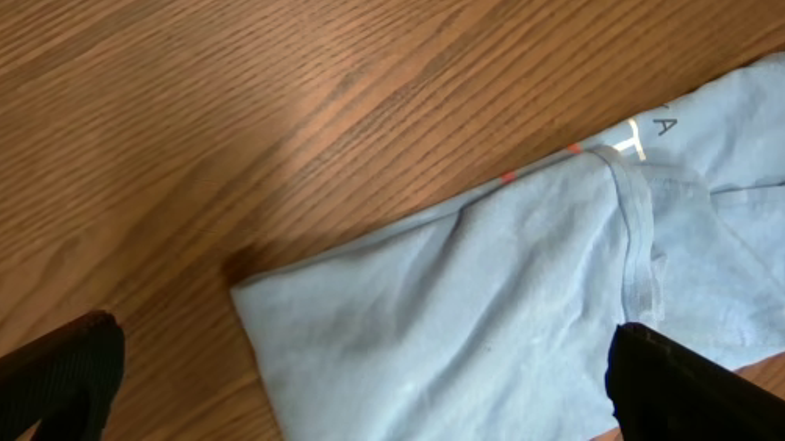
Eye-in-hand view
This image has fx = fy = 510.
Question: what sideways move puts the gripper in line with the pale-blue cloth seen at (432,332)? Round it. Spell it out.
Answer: four centimetres to the right

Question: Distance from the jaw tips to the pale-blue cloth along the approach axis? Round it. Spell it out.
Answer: sixteen centimetres

